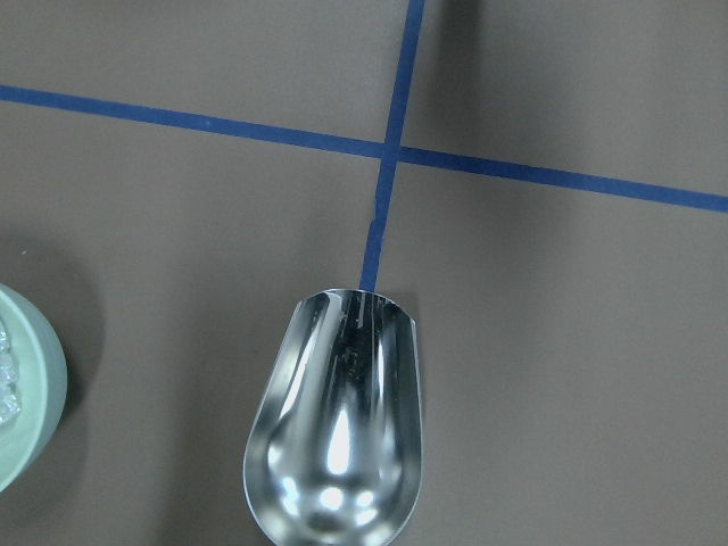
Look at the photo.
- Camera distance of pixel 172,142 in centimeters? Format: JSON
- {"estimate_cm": 33.9}
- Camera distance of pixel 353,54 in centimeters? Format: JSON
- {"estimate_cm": 33.7}
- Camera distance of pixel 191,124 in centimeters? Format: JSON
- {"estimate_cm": 33.9}
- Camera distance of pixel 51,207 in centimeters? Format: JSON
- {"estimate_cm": 34.1}
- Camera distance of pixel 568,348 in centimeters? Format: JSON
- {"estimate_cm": 32.5}
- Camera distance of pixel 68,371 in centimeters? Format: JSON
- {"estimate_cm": 33.6}
